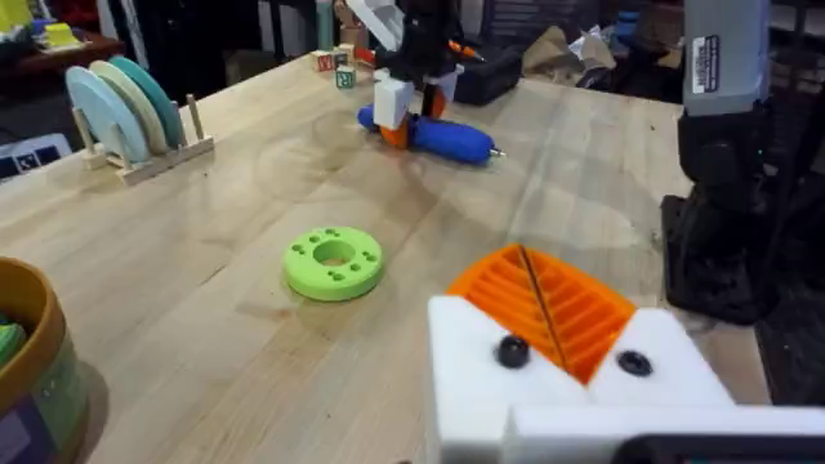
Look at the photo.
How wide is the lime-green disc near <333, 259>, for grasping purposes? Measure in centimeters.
8.5 cm

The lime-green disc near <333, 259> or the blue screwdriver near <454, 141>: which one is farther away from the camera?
The blue screwdriver, it's more distant.

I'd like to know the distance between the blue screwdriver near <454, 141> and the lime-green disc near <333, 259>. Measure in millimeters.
approx 254 mm

